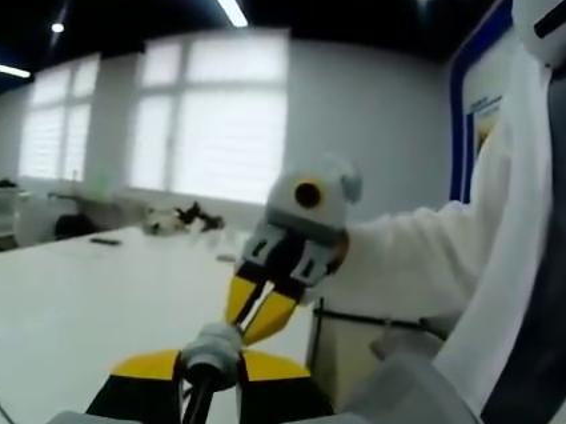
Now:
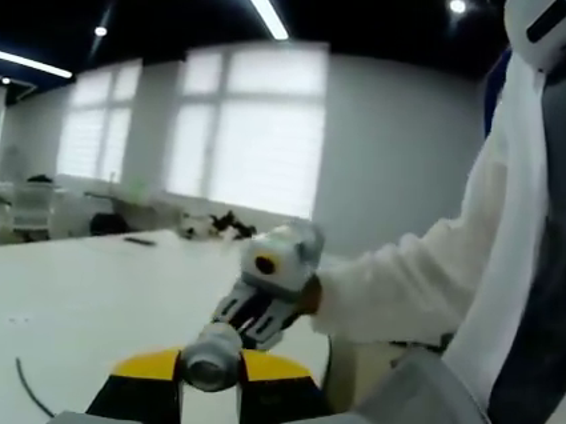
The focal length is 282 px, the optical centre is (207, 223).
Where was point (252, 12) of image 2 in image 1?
[210, 0]
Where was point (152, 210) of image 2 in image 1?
[116, 207]
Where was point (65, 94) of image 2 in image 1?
[24, 94]
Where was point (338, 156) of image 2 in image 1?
[303, 141]
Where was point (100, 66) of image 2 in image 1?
[58, 62]
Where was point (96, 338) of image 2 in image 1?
[69, 352]
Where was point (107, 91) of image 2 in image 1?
[65, 88]
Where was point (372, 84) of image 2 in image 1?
[334, 68]
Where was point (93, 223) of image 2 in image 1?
[58, 226]
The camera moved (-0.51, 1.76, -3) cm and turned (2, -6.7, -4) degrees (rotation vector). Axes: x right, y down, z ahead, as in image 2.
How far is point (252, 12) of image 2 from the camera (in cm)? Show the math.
Match in image 1: (210, 0)
Lens distortion: too large to triangulate
Estimated depth ≈ 224.3 cm
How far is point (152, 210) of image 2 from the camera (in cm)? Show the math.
Match in image 1: (116, 207)
Lens distortion: small
With the camera's turn undone = (116, 207) rotated by (-2, 6.7, 4) degrees = (152, 212)
Parallax in y = 212 - 210 = 2 px, too small to triangulate
Estimated depth ≈ 261.0 cm
